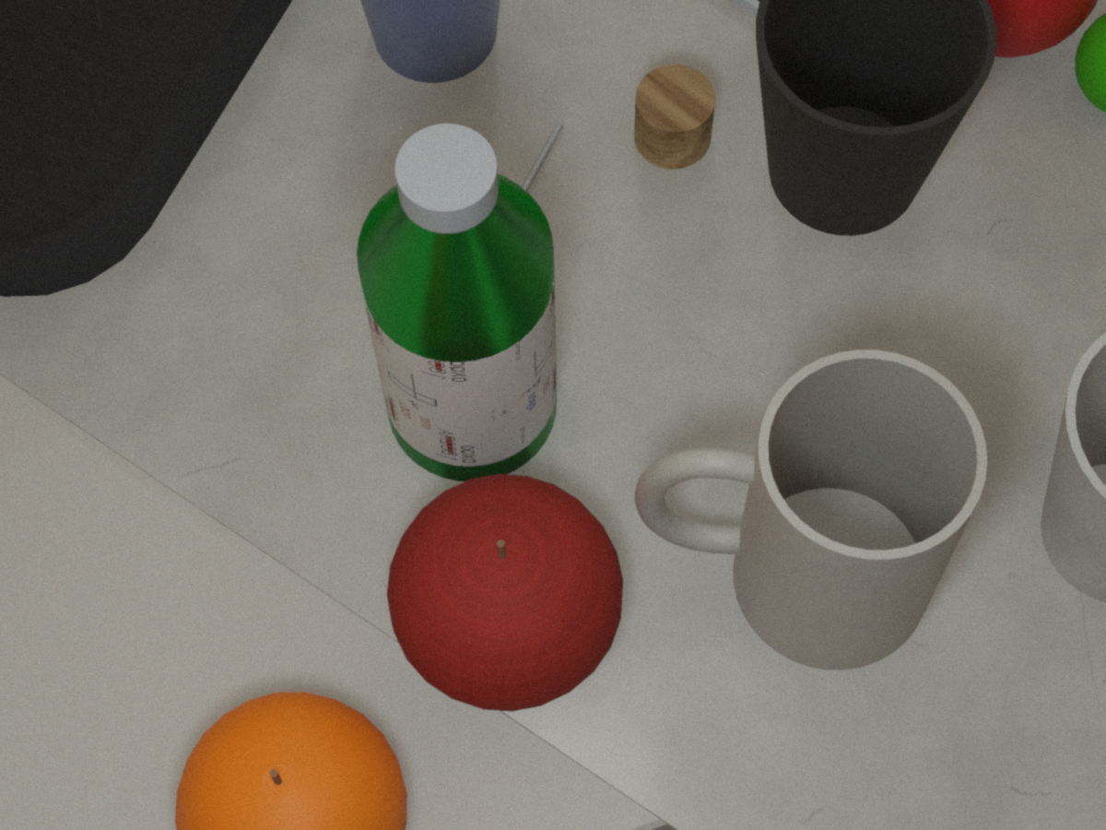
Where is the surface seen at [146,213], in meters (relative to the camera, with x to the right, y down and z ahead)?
(-0.155, -0.076, 0.781)

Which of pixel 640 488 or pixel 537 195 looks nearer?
pixel 640 488

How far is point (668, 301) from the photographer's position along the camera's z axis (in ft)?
2.544

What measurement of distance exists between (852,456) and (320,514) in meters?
0.191

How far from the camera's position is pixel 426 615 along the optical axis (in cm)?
66.1

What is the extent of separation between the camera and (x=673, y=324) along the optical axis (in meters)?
0.771

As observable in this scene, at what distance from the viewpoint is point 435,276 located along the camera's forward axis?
0.626 metres

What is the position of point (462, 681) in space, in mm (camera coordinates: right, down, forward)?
(-29, 86, 664)

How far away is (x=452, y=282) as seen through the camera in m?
0.627

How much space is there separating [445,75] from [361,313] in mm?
106

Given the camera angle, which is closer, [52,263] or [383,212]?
[383,212]

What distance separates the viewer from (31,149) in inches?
31.57

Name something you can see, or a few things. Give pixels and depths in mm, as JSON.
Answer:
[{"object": "cylinder", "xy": [674, 116], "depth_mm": 777}]

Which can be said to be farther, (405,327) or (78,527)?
(78,527)

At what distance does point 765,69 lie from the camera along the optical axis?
2.323 ft

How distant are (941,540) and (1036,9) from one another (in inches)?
9.92

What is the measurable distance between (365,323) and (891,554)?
0.246 m

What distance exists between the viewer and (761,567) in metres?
0.671
